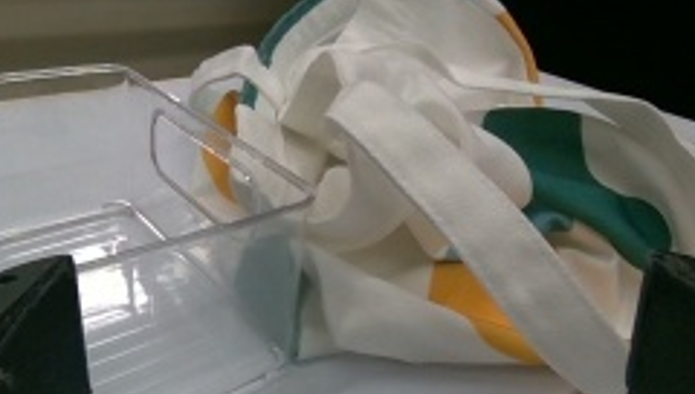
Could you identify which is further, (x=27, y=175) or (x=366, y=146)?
(x=27, y=175)

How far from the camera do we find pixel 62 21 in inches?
51.99

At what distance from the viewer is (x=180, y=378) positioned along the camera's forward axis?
22.8 centimetres

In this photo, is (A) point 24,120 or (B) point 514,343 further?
(A) point 24,120

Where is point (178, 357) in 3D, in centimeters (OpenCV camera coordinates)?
(-6.6, 6.3, 23.8)

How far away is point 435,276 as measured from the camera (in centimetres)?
27.4

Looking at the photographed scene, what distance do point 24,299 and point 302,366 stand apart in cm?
18.2

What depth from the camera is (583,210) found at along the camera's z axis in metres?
0.28

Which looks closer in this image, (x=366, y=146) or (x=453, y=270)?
(x=366, y=146)

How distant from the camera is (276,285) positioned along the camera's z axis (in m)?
0.22

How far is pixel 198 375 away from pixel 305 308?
1.90 inches

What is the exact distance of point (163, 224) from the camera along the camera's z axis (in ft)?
1.07

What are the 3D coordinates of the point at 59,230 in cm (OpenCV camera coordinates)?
(-14.6, 1.7, 30.8)

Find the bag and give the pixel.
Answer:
[493,169]

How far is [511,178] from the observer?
258 mm

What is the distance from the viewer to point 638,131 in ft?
0.94

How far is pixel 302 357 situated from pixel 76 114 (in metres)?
0.17

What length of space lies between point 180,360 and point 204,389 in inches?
0.68
